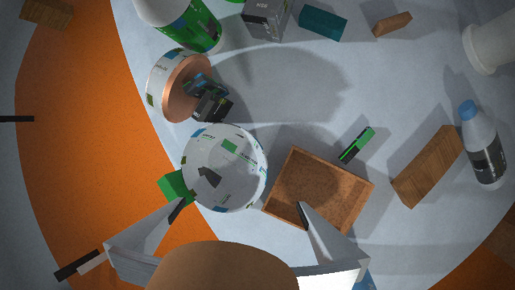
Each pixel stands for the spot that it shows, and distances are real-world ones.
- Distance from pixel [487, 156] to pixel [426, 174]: 0.108 m
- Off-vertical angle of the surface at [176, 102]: 0°
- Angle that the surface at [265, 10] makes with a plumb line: 90°
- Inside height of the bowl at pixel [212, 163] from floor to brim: 0.038 m
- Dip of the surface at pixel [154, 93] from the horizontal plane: 22°
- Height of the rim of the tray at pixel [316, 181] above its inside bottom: 0.019 m
